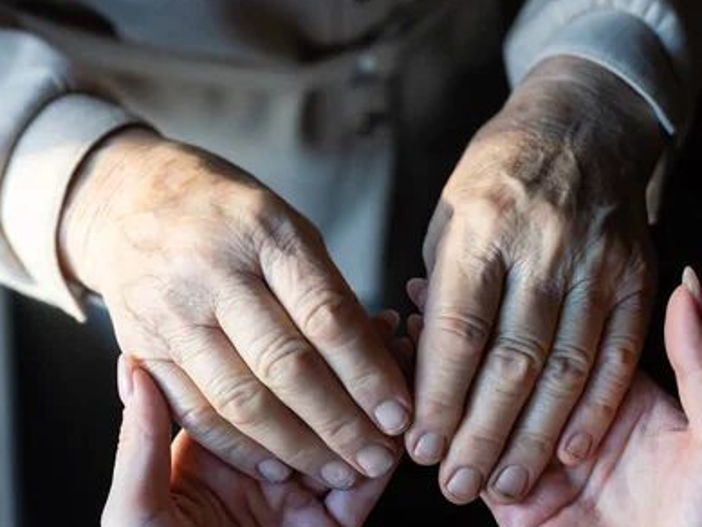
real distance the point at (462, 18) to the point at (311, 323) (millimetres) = 296
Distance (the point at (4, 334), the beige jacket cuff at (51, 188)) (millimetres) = 187
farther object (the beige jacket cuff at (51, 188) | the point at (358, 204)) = point at (358, 204)
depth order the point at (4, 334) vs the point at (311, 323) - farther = point at (4, 334)
